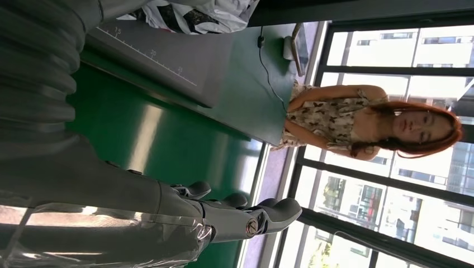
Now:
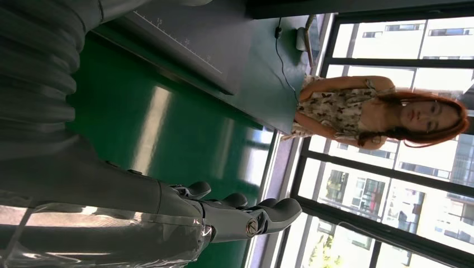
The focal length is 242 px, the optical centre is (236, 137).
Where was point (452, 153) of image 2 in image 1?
[448, 160]
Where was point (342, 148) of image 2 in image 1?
[338, 155]
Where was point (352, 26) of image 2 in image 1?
[346, 34]
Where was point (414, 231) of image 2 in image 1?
[412, 239]
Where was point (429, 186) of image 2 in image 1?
[425, 194]
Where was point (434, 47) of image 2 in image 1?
[427, 55]
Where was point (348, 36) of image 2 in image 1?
[342, 44]
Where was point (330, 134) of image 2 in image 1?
[322, 144]
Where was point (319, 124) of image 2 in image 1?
[311, 133]
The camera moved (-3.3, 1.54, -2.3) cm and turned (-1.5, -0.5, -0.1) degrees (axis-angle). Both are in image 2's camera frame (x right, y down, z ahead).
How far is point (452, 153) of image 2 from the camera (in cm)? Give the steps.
In image 1: (448, 160)
Lens distortion: small
With the camera's turn undone = (448, 160) rotated by (1.5, 0.5, 0.1) degrees = (451, 154)
Parallax in x = 451 − 452 = -1 px, too small to triangulate
Estimated depth ≈ 224.1 cm
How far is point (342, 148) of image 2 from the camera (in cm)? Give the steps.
In image 1: (338, 155)
Lens distortion: small
With the camera's turn undone = (338, 155) rotated by (1.5, 0.5, 0.1) degrees = (340, 149)
Parallax in x = 340 − 342 = -2 px, too small to triangulate
Estimated depth ≈ 279.0 cm
